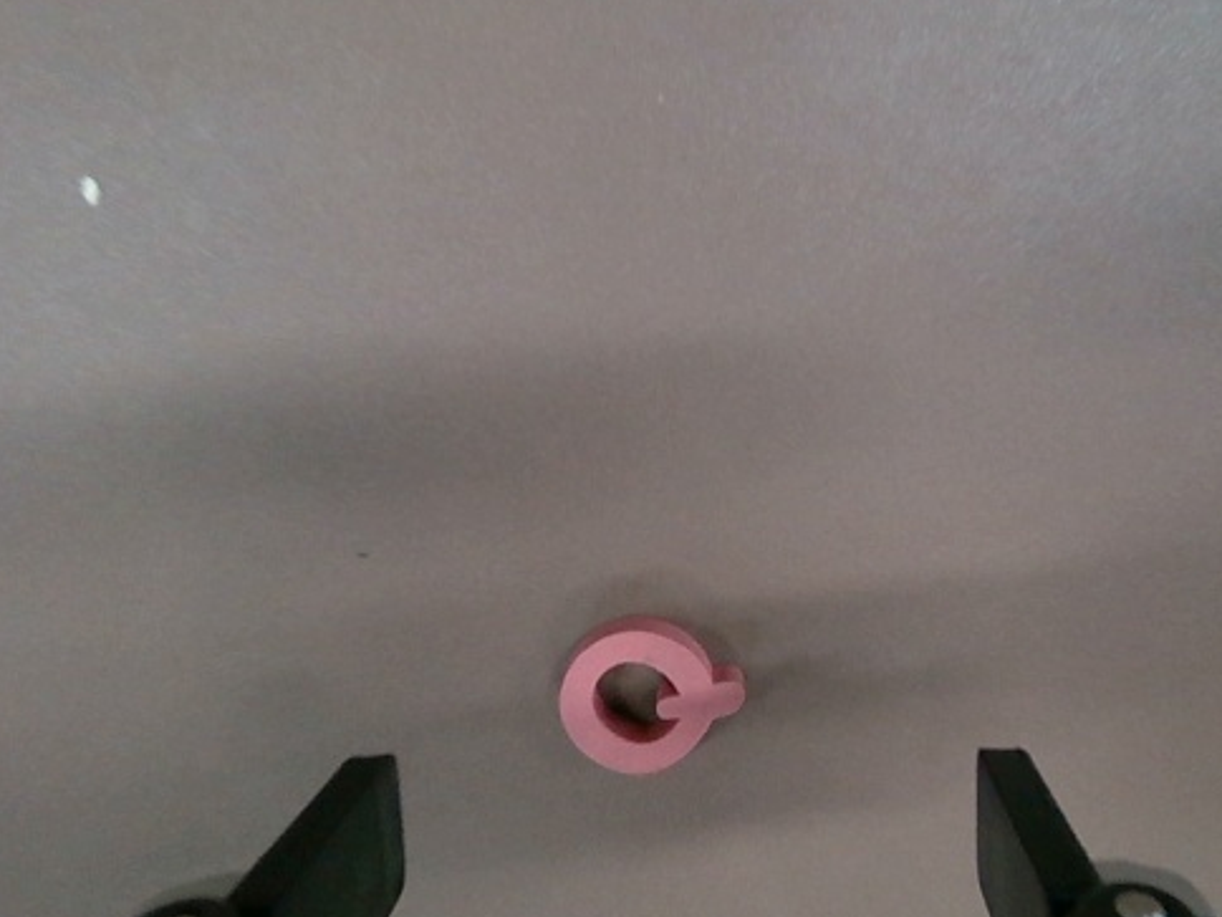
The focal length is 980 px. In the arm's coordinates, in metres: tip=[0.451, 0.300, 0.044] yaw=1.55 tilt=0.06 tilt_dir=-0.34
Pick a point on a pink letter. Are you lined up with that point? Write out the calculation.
Pink letter: pixel (637, 701)
Going straight down, the gripper lands at: (703, 665)
Error right in the image ≈ -0.015 m
Error up in the image ≈ -0.011 m
Image right, in the arm's axes = (cos(yaw), sin(yaw)) = (cos(1.55), sin(1.55)) = (0.021, 1.000)
Image up, in the arm's axes = (-sin(yaw), cos(yaw)) = (-1.000, 0.021)
Move = error right × image right + error up × image up = -0.015 × (0.021, 1.000) + (-0.011) × (-1.000, 0.021) = (0.011, -0.015) m
Goal = tip + move = (0.451, 0.300) + (0.011, -0.015) = (0.462, 0.285) m
Distance to move = √(0.011² + (-0.015)²) = 0.019 m
Lined up (within 0.02 m)? 0.019 < 0.02, so yes
